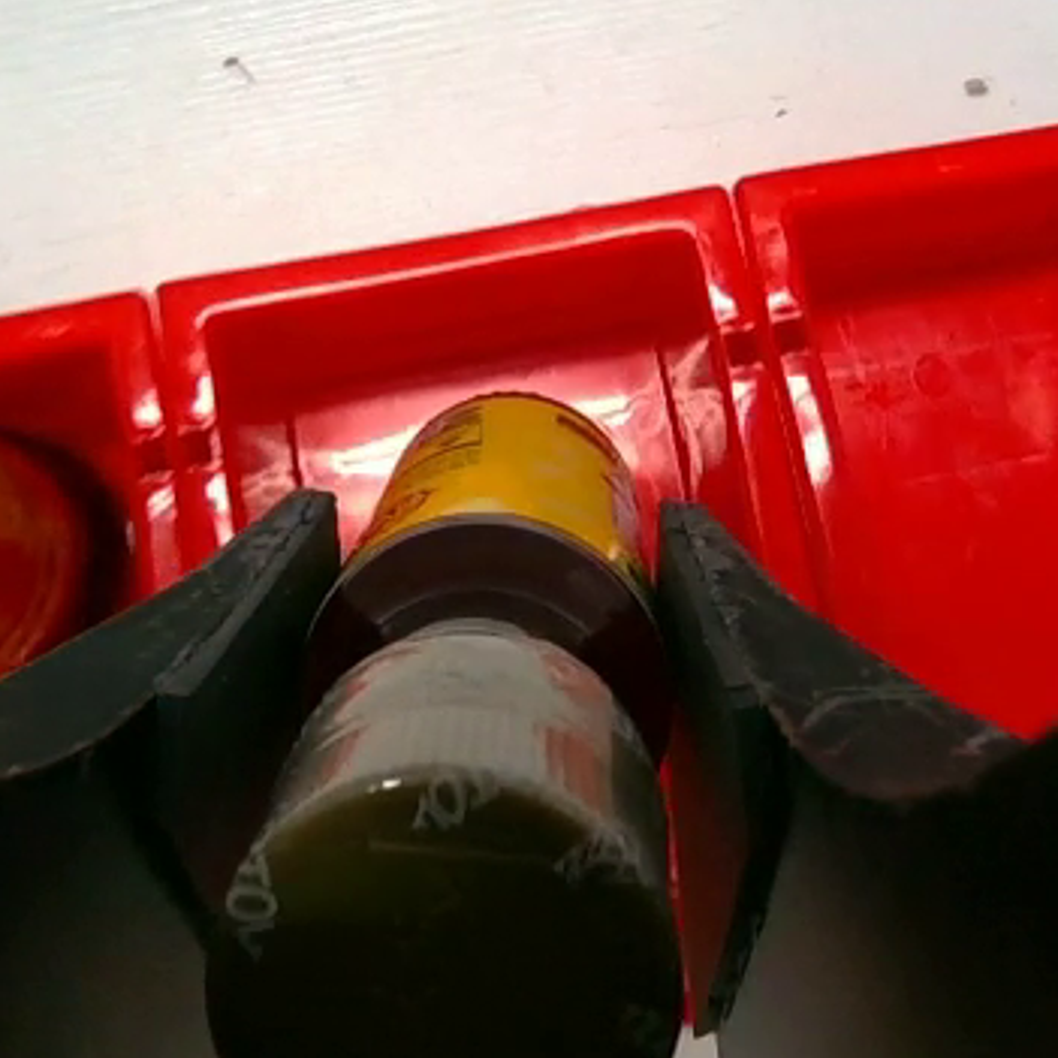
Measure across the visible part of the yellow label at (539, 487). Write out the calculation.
True span ~ 3.1 cm
Endpoints: (394, 475), (634, 495)
Span in pixels = sqrt((634 - 394)**2 + (495 - 475)**2) = 241 px
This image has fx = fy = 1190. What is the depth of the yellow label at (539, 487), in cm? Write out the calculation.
Depth = focal length * true span / span in pixels = 1190 * 3.1 / 241 = 15.3 cm
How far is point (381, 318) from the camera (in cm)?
25.6
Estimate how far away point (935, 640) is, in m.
0.305
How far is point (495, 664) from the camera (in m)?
0.091
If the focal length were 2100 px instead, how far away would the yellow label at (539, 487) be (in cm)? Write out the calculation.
Depth = focal length * true span / span in pixels = 2100 * 3.1 / 241 = 27.0 cm
